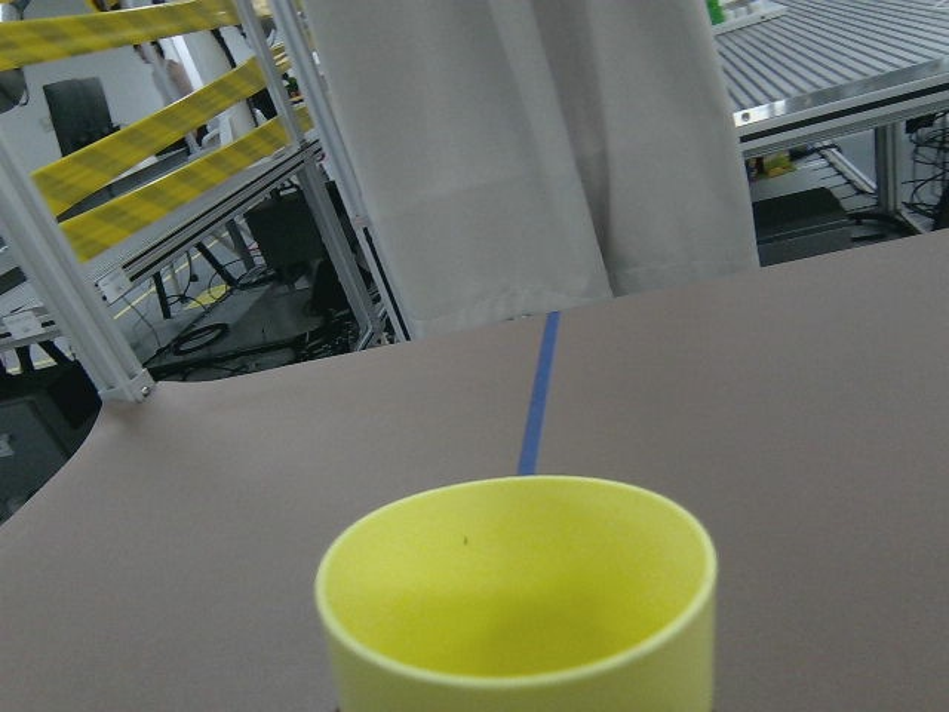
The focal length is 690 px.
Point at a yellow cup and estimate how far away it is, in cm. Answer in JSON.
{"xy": [512, 594], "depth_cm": 16.6}
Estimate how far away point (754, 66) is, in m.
1.217
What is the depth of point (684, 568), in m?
0.139
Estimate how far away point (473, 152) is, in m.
1.068
